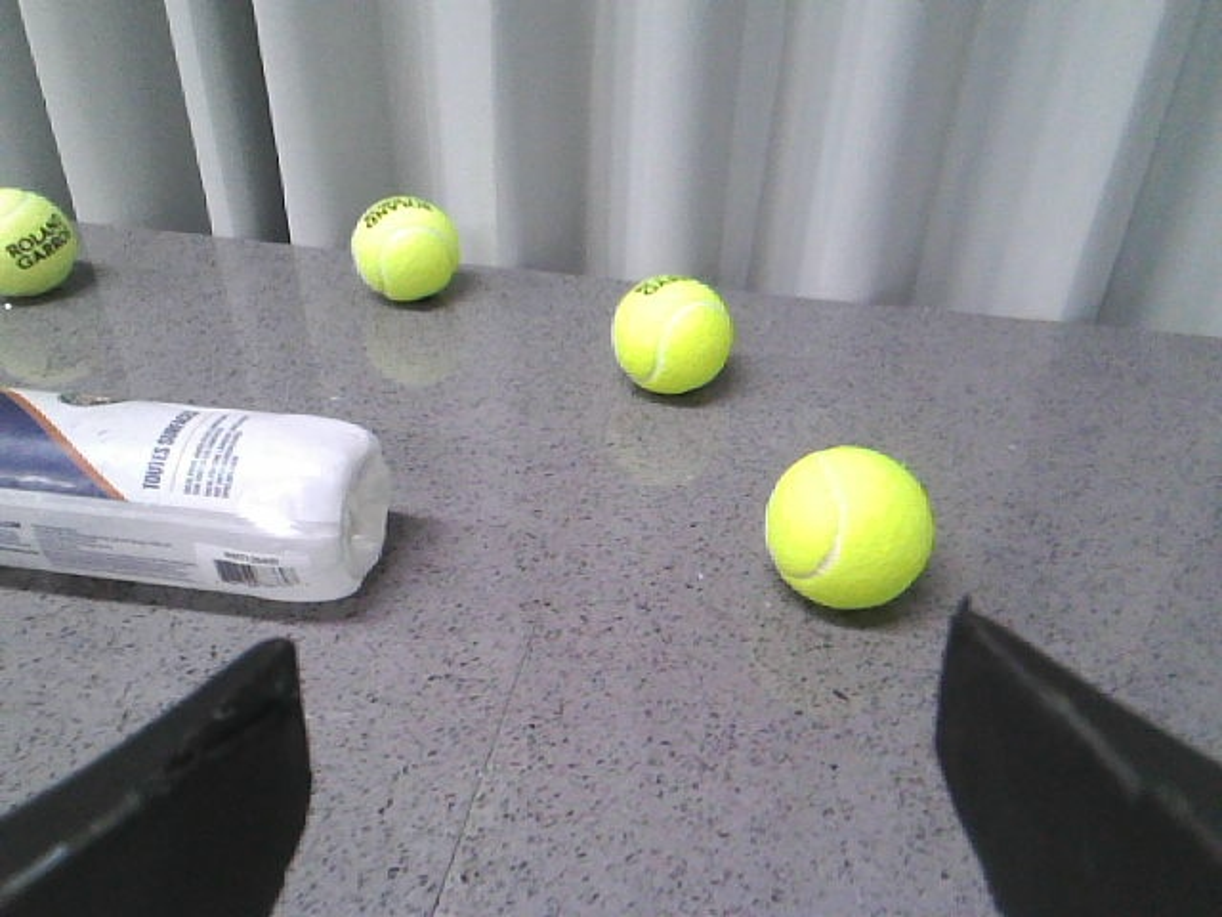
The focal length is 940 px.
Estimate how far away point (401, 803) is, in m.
0.319
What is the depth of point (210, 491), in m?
0.357
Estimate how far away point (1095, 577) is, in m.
0.425
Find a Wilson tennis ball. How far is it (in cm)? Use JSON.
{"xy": [405, 239], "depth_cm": 59.4}
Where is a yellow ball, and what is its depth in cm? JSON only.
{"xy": [850, 516], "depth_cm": 36.9}
